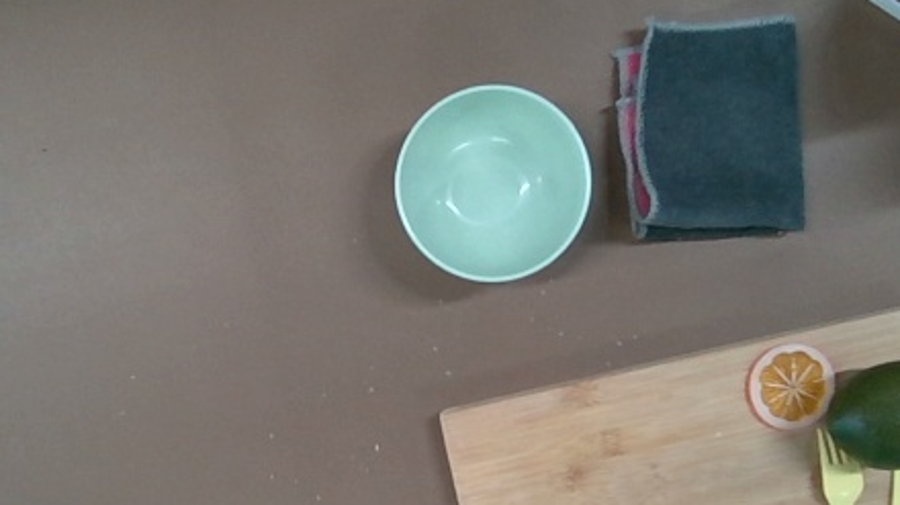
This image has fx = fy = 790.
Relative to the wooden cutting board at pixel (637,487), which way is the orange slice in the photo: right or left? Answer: Right
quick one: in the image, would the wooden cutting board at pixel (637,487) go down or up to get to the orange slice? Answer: Up
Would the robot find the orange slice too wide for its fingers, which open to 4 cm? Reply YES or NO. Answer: YES
